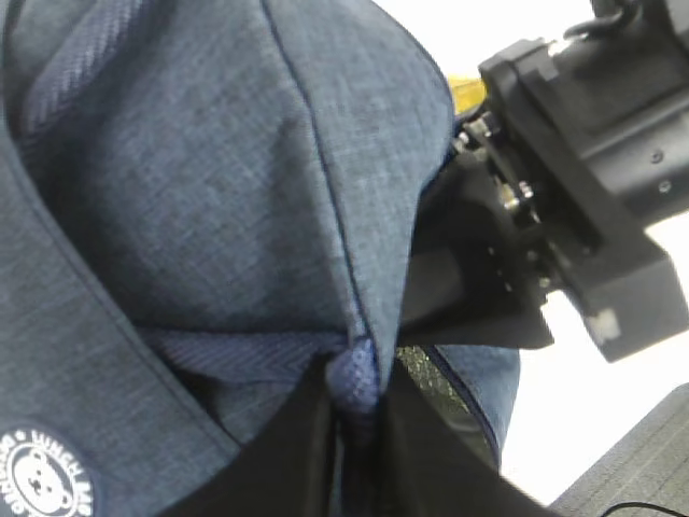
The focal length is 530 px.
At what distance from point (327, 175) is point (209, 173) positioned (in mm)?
33

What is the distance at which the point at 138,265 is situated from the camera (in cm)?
13.6

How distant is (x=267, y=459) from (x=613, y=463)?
1.544 m

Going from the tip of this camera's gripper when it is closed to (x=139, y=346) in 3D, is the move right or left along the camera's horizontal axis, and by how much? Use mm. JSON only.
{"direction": "left", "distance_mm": 54}

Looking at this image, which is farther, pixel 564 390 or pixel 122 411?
pixel 564 390

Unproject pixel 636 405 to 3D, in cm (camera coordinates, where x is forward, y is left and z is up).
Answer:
(40.5, -22.2, -12.5)

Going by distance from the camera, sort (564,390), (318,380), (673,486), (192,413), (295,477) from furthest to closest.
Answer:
(673,486)
(564,390)
(192,413)
(318,380)
(295,477)

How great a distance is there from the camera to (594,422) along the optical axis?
39.0 centimetres

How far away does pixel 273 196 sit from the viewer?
0.384 ft

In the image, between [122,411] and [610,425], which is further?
[610,425]

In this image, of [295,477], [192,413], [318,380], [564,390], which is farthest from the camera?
[564,390]

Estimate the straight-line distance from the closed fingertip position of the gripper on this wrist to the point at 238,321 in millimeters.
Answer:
33

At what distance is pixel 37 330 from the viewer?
0.140 m

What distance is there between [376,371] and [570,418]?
34.2cm

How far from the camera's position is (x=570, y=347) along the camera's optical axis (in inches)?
15.70

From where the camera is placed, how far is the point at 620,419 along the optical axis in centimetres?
39.7

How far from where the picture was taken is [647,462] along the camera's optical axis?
1382mm

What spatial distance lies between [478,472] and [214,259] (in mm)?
79

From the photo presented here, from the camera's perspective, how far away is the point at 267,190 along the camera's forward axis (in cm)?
11.7

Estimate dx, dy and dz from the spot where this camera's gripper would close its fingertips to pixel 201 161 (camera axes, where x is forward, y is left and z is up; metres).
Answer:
(0.002, 0.035, 0.050)

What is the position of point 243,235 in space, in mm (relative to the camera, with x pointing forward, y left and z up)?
(124, 23, 1)

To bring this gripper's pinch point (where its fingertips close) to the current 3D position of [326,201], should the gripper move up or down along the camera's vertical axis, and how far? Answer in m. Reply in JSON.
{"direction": "up", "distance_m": 0.039}

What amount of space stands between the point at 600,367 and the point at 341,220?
1.215 ft

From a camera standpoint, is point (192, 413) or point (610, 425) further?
point (610, 425)

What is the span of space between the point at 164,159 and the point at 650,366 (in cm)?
42.3

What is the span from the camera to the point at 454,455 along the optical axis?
0.257ft

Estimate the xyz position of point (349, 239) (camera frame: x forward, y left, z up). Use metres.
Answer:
(0.103, -0.001, 0.000)
